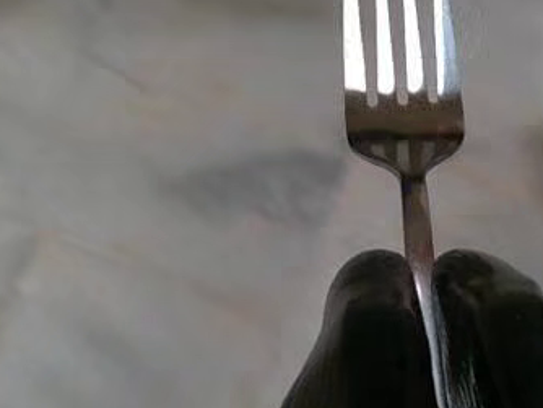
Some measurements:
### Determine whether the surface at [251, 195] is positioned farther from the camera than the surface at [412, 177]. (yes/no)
Yes

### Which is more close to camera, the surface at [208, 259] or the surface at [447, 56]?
The surface at [447, 56]

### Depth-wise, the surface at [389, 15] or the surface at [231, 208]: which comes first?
The surface at [389, 15]

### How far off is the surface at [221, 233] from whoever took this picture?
664 millimeters

